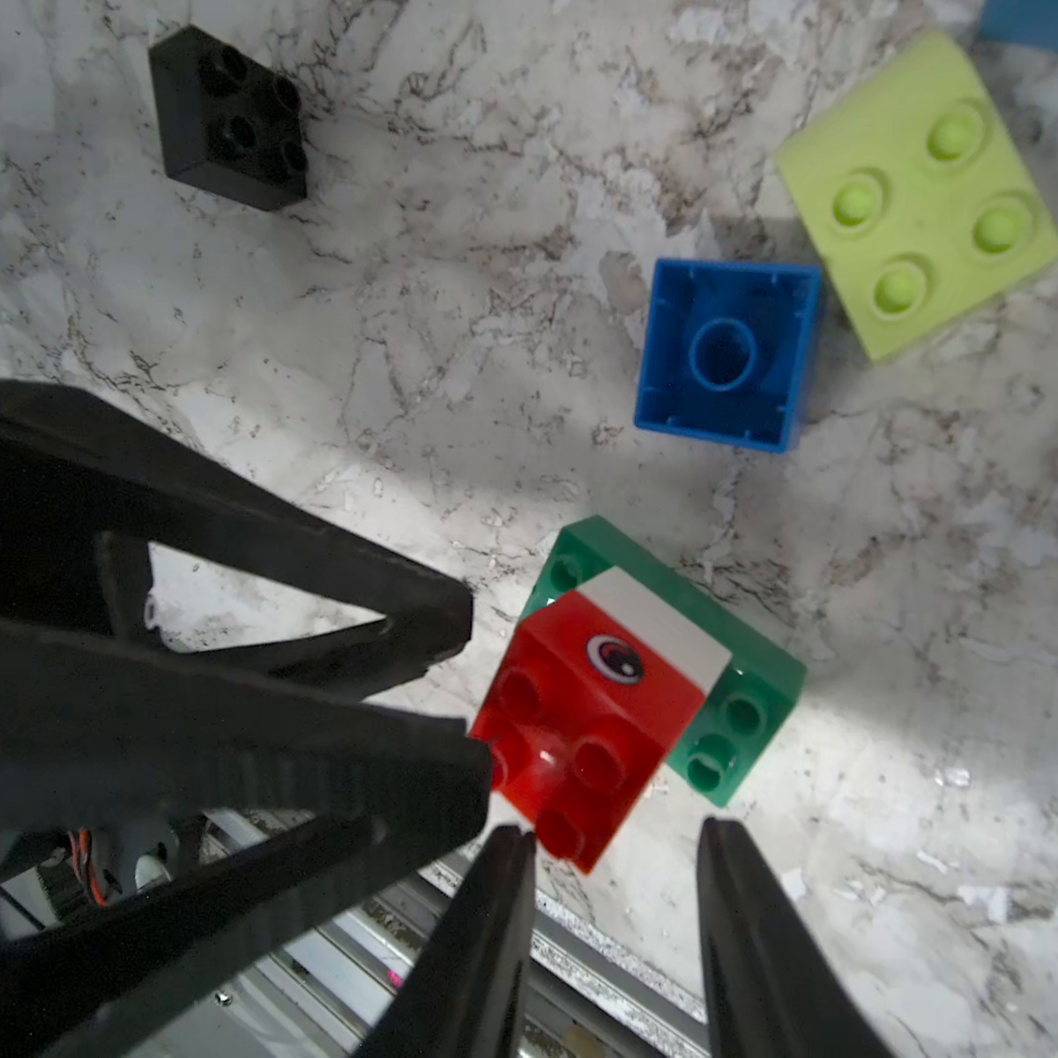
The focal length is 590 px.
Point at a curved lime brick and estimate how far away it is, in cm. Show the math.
Pixel: (927, 222)
Edges: (857, 86), (971, 309)
Apparent span = sqrt((971 - 857)^2 + (309 - 86)^2) = 250 px
True span ≈ 4.3 cm
Depth = focal length * true span / apparent span = 590 * 4.3 / 250 = 10.1 cm
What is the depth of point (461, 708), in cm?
18.9
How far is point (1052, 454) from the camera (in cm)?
11.4
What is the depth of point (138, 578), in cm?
9.2
